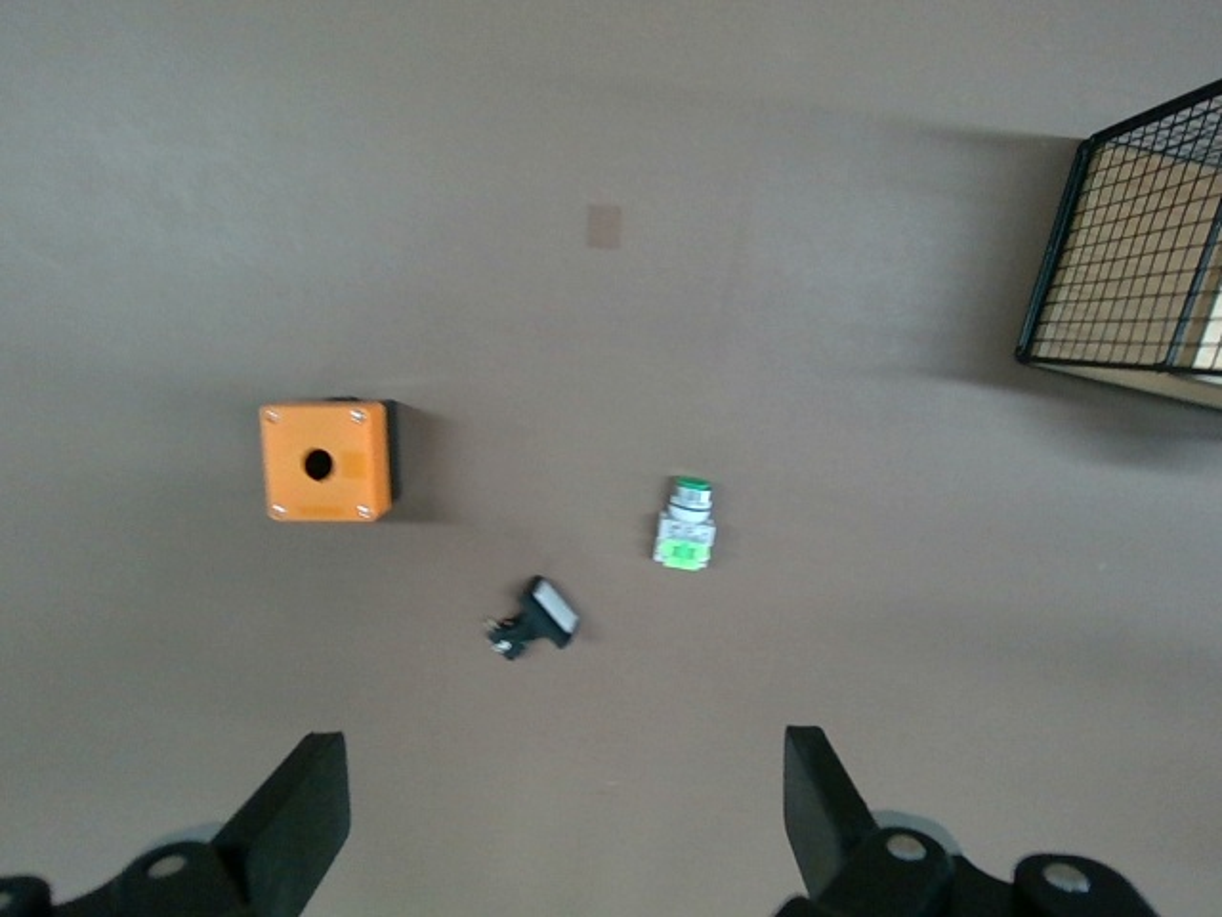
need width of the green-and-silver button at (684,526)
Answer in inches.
1.6
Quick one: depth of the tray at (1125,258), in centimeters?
45.2
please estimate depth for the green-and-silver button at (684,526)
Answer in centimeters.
53.6
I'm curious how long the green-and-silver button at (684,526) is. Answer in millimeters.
67
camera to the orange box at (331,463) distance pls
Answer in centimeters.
49.8
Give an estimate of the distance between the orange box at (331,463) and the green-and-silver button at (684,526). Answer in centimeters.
24.9
